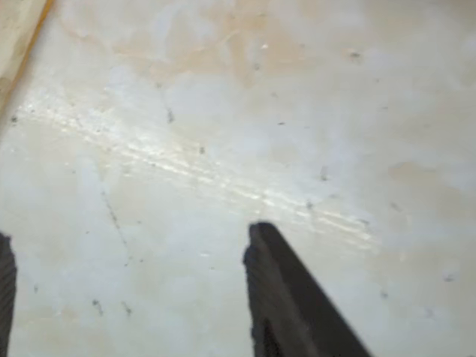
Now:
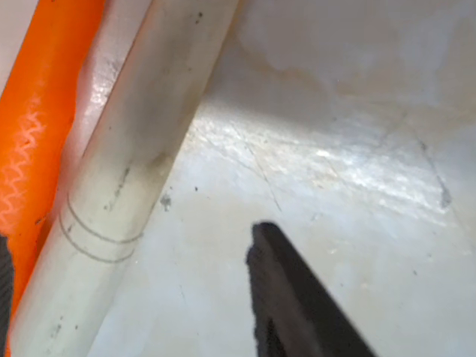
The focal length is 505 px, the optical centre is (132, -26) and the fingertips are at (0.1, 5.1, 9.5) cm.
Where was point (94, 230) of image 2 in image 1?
out of view
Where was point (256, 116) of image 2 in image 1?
[67, 64]
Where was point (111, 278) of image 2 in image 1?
out of view
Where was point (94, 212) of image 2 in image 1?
out of view
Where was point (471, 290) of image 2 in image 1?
[183, 175]
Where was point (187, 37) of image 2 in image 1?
[17, 8]
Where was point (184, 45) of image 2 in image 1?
[15, 13]
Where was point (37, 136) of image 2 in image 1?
out of view
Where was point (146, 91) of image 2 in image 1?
out of view
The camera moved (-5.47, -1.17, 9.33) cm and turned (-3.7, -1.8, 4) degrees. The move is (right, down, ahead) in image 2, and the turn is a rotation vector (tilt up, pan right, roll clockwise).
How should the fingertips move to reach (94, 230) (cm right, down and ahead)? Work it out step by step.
Match in image 1: out of view, so can't triangulate
Depth by eye ~ 14.0 cm
Right of the camera ~ -1.0 cm
Down from the camera ~ 6.6 cm
From the fingertips = (right, down, depth) - fingertips = (-1.0, 6.6, 14.0) - (0.1, 5.1, 9.5) = (-1.1, 1.5, 4.5) cm
If I closed now, would that point be between the fingertips? no
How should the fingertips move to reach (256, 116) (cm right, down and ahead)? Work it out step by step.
Match in image 1: (67, 64)
Lens distortion: small
Without the rotation = (67, 64) rotated by (3.7, 1.8, -4) degrees = (89, 34)
Disparity in x = 89 - 256 = -167 px
Pixels from centre = 89 - 132 = -43 px
Depth = (focal length * move right - pixels from centre * move ahead) / disparity = (505 * (-5.47) - (-43) * 9.33) / (-167) = (-2762.35 - (-401.19)) / (-167) = -2361.16 / (-167) = 14.1 cm
Right of the camera ~ 3.5 cm
Down from the camera ~ 3.7 cm
From the fingertips = (right, down, depth) - fingertips = (3.5, 3.7, 14.1) - (0.1, 5.1, 9.5) = (3.4, -1.4, 4.6) cm
If I closed now, would that point be between the fingertips? no
